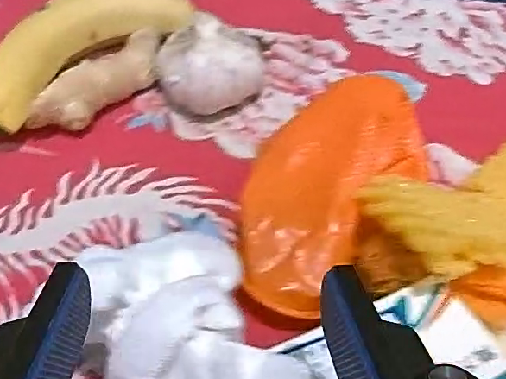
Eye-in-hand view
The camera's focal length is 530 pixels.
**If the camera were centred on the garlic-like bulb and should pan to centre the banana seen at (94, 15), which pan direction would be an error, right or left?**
right

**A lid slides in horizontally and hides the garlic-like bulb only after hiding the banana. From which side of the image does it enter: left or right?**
left

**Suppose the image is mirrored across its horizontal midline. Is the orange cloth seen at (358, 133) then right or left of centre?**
right

